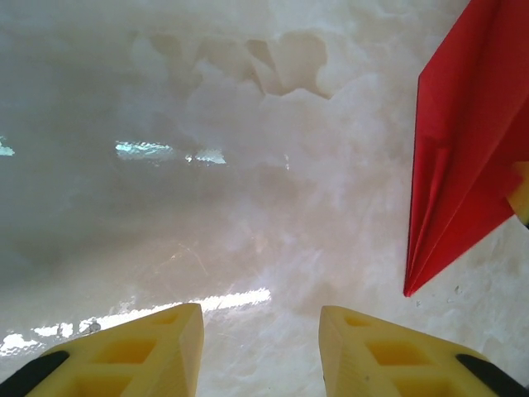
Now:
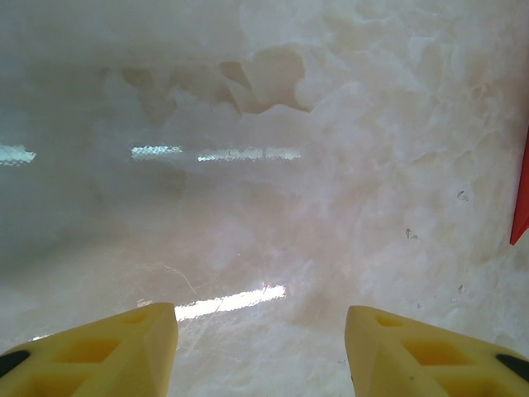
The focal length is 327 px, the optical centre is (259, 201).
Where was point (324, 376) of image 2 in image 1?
hidden
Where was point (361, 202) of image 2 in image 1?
[371, 194]
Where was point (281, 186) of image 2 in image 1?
[297, 171]
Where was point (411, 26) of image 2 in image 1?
[427, 24]
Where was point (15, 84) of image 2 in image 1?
[42, 39]
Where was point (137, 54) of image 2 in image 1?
[167, 21]
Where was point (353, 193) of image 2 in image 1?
[364, 185]
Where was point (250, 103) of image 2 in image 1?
[274, 84]
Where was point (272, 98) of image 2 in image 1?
[295, 82]
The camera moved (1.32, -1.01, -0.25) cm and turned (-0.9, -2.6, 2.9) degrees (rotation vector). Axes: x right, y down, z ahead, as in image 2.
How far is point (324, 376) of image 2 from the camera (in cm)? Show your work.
In image 1: hidden, so can't triangulate
Depth by eye ≈ 18.5 cm
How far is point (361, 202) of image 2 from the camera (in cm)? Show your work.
In image 1: (371, 194)
Lens distortion: small
Corrected for the turn = (371, 194) rotated by (0.9, 2.6, -2.9) degrees = (387, 183)
Shift in x = 387 - 361 = 26 px
Pixels from centre = 387 - 259 = 128 px
Depth = (focal length * move right - pixels from centre * move ahead) / shift = (327 * 1.32 - 128 * (-0.25)) / 26 = (431.64 - (-32)) / 26 = 463.64 / 26 = 17.8 cm
